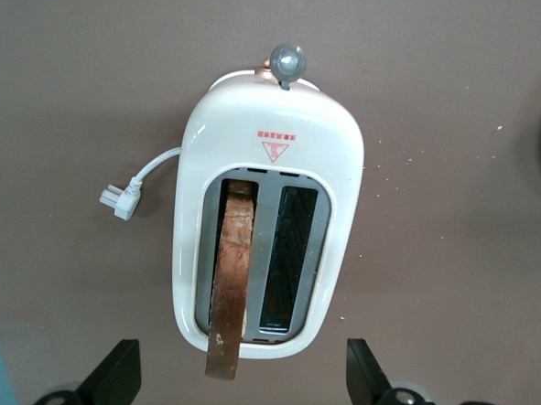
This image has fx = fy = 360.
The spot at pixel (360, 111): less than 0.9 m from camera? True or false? True
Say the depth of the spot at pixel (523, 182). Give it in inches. 16.8 in
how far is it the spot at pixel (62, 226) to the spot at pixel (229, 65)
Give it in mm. 269 mm
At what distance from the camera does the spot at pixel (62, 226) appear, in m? 0.413 m
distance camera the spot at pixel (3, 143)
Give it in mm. 375 mm
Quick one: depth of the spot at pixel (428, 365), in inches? 21.0 in
